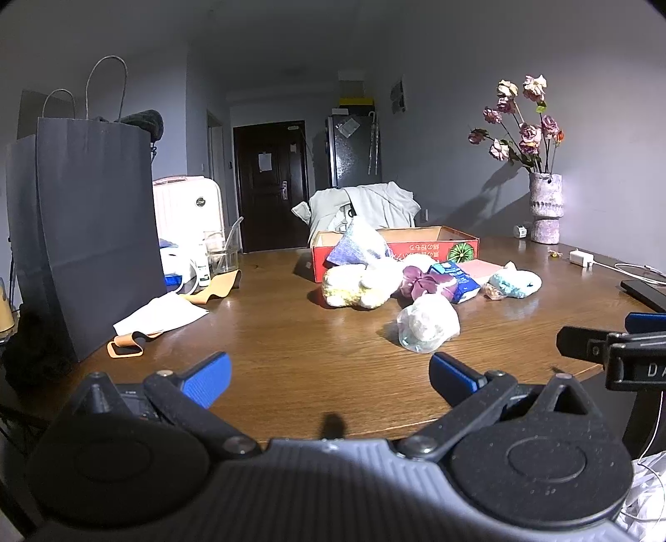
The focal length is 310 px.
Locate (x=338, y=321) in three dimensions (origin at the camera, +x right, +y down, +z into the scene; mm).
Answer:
(9, 60, 423)

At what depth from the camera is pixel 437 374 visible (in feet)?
0.41

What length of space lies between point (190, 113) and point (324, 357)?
3.35 m

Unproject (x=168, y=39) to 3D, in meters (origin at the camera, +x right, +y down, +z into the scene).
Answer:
(-1.712, -2.501, 2.203)

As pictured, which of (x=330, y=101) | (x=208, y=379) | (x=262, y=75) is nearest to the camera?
(x=208, y=379)

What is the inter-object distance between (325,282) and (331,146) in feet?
10.58

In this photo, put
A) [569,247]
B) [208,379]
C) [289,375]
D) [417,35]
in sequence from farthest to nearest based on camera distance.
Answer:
[417,35]
[569,247]
[289,375]
[208,379]

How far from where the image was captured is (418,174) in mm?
2299

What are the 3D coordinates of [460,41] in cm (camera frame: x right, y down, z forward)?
(72.4, -131.7, 125.1)

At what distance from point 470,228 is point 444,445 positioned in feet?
5.77

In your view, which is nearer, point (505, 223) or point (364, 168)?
point (505, 223)

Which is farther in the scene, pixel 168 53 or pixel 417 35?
pixel 168 53

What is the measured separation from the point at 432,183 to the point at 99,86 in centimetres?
356.2

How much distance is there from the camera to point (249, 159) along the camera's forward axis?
15.900ft

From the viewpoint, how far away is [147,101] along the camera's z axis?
7.853ft

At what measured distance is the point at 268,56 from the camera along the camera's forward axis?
320.0 centimetres

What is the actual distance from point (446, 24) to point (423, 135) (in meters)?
0.90

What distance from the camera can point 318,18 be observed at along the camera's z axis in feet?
7.78

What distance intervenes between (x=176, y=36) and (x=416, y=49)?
7.928 feet

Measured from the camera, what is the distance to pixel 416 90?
2025mm

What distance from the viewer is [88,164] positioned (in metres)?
0.33

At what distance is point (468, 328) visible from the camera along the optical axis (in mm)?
367

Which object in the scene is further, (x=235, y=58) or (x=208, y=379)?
(x=235, y=58)
